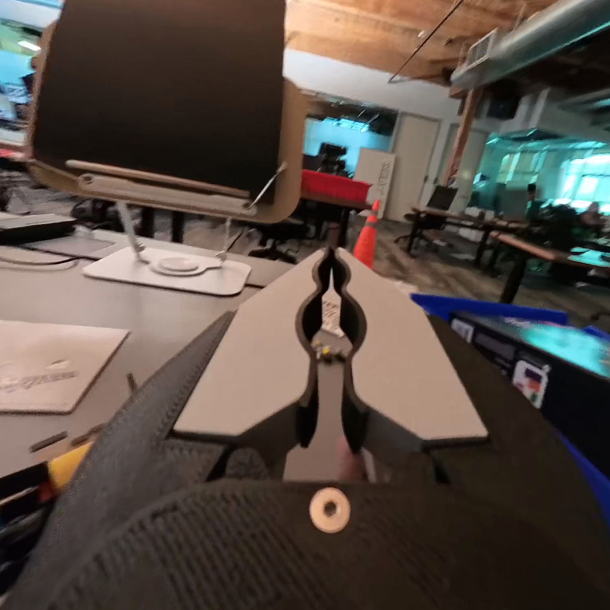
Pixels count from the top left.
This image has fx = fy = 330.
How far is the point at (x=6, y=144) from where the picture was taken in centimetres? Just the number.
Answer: 165.0
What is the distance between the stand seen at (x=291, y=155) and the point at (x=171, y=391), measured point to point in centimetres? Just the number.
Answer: 48.4
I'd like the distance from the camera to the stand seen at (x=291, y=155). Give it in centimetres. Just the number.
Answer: 49.2
